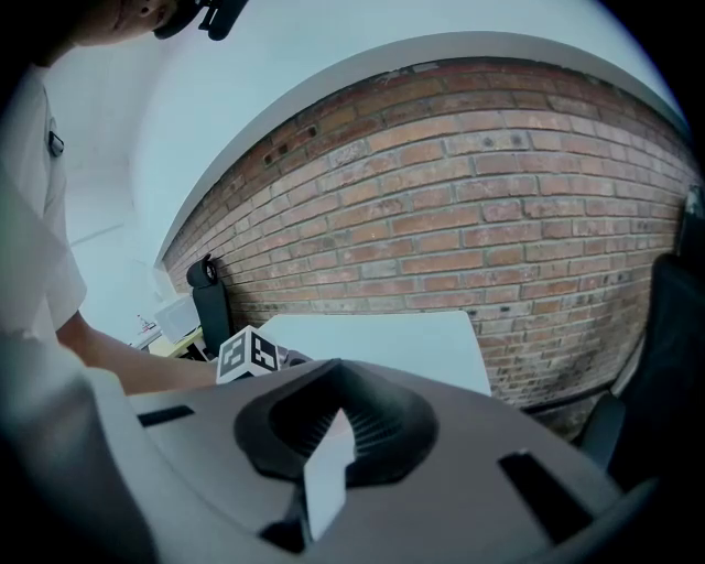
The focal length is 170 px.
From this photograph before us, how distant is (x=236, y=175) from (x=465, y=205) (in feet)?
2.644

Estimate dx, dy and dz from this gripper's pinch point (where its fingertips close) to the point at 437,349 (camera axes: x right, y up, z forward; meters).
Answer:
(0.210, -0.108, 0.240)

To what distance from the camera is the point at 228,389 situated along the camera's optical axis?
57 mm

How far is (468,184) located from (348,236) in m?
0.348

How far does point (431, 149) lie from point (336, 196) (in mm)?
279

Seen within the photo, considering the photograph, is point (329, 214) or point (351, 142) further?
point (329, 214)

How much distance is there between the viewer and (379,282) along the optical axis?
1.664ft

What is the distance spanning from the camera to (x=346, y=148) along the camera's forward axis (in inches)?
14.99

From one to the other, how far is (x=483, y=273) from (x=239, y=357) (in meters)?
0.552

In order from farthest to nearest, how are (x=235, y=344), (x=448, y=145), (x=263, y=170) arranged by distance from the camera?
(x=263, y=170) → (x=448, y=145) → (x=235, y=344)

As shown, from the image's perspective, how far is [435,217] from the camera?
38.0 centimetres

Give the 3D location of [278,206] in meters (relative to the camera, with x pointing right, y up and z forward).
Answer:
(-0.252, 0.259, 0.527)

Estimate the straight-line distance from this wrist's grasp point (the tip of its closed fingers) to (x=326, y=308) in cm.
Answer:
53.2

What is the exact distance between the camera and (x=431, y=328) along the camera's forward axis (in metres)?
0.417

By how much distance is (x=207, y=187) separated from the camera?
20.98 inches

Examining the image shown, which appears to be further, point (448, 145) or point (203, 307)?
point (203, 307)

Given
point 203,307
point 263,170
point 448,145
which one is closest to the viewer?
point 448,145

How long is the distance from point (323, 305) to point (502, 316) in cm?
61.3

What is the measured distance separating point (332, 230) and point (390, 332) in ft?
1.142

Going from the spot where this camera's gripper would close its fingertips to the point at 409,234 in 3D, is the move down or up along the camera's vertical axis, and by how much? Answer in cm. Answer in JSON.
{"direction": "up", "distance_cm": 17.7}

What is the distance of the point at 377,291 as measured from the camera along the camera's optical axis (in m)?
0.522

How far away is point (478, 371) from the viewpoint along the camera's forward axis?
10.03 inches

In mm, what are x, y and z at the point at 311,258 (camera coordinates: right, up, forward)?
(-136, 77, 563)

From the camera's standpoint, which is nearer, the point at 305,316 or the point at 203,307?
the point at 305,316

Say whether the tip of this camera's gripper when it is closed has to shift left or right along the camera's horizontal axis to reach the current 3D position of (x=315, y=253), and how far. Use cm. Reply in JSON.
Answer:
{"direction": "left", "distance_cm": 11.1}

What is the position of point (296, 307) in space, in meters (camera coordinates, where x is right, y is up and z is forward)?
(-0.229, -0.117, 0.689)

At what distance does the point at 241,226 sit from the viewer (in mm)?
628
